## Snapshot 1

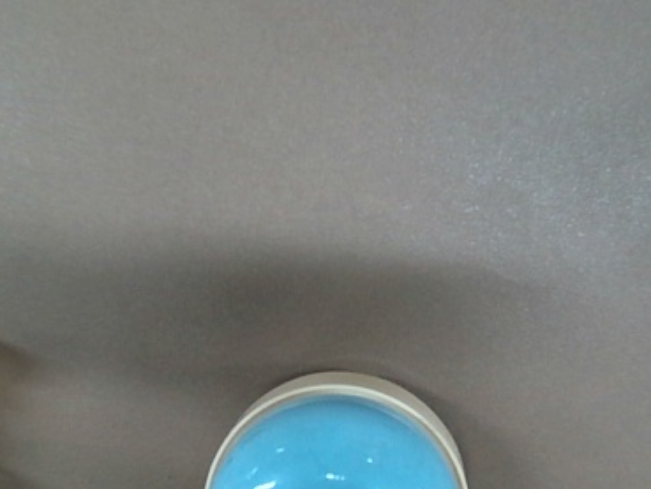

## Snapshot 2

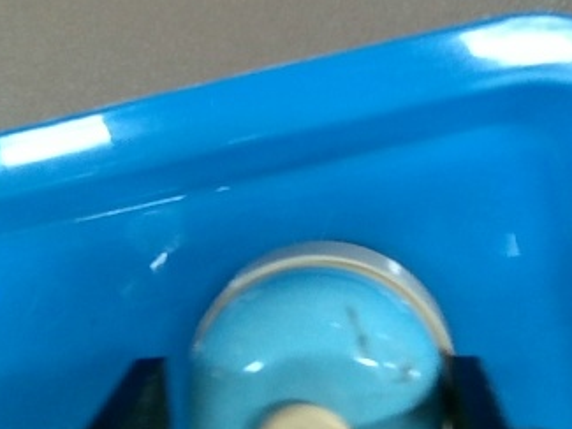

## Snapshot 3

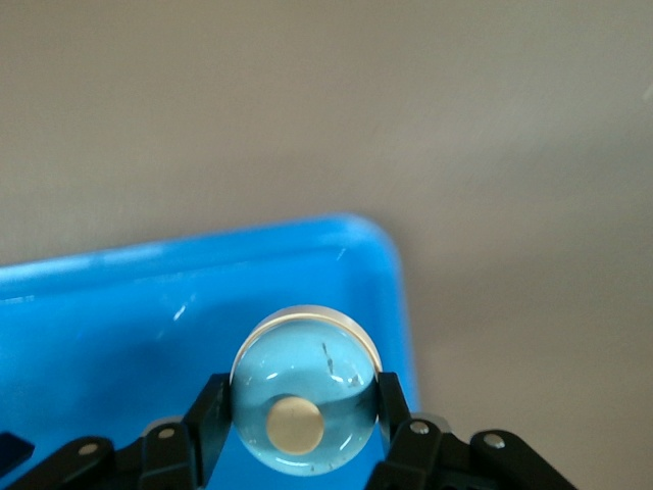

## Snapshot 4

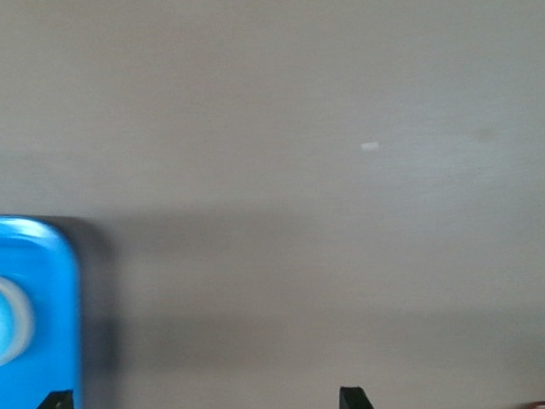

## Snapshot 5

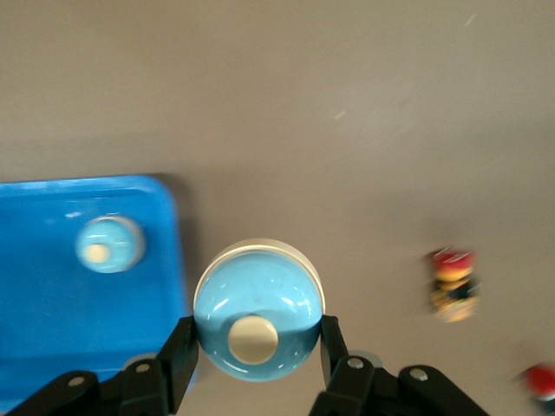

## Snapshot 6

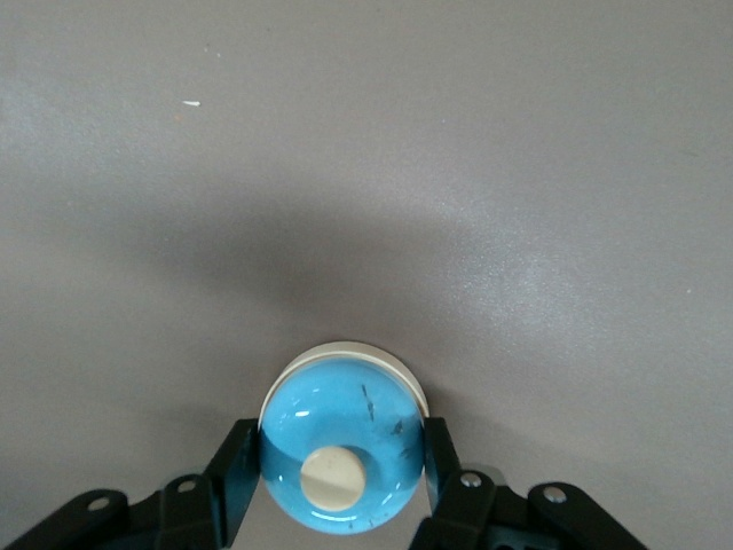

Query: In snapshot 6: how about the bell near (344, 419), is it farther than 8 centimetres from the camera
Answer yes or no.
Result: yes
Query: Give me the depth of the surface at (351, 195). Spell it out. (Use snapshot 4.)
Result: thirty centimetres
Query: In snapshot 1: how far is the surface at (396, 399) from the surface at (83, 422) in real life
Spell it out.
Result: eight centimetres
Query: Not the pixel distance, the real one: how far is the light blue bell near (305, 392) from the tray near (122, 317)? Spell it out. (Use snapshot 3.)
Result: eighteen centimetres
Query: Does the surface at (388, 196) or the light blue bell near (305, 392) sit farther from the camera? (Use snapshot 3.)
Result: the surface at (388, 196)
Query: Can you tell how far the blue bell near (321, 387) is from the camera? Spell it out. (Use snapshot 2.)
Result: fourteen centimetres
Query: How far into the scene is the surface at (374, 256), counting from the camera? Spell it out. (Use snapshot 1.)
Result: seventeen centimetres
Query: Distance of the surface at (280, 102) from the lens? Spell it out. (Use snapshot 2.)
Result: fourteen centimetres
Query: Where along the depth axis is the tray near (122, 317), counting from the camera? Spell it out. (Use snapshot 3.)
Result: twenty-six centimetres
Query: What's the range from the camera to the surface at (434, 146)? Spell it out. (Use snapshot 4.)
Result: twenty-nine centimetres
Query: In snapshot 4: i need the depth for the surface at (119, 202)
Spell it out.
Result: thirty centimetres
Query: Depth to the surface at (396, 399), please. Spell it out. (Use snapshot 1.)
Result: sixteen centimetres
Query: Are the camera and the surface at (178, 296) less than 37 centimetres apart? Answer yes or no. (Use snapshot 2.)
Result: yes
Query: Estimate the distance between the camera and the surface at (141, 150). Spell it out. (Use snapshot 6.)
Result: seventeen centimetres
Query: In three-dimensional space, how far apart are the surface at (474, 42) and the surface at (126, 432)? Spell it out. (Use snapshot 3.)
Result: thirty-five centimetres
